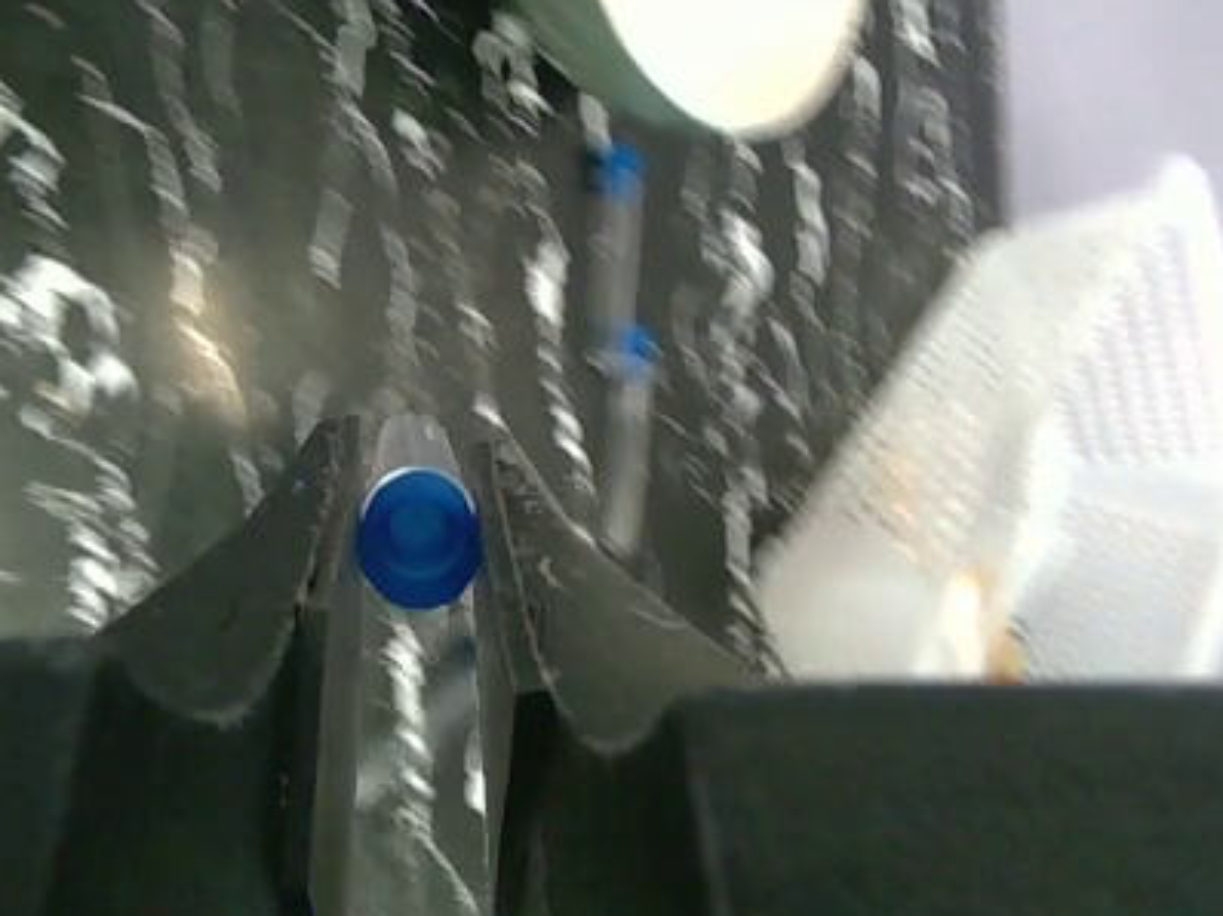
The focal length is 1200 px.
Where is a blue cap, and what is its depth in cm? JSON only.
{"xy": [416, 524], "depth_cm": 13.2}
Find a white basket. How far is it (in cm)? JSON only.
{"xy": [1043, 505], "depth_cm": 72.5}
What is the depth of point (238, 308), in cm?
36.1
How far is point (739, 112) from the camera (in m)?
0.397
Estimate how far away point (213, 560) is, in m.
0.099
